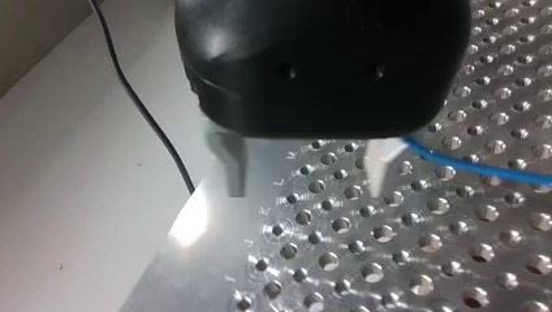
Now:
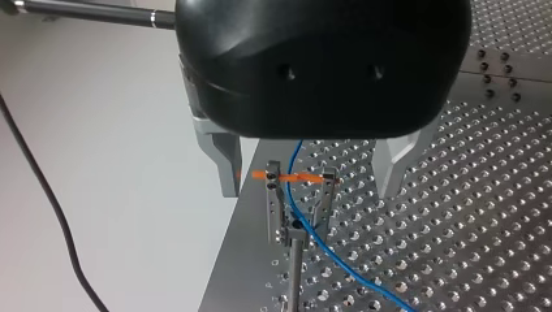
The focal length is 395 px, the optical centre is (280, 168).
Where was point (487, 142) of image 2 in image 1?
out of view
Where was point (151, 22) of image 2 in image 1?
out of view
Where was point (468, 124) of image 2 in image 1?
out of view
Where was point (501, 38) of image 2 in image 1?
out of view
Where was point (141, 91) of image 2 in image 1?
out of view
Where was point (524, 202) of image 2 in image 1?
out of view
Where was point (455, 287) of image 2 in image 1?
out of view
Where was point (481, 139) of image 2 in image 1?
out of view
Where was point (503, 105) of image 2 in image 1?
out of view
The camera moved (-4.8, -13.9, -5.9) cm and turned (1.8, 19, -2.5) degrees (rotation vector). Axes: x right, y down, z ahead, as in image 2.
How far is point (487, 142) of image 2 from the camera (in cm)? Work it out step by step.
In image 1: out of view, so can't triangulate
Depth ≈ 42.8 cm
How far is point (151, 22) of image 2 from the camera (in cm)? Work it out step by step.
In image 1: out of view, so can't triangulate
Depth ≈ 67.8 cm
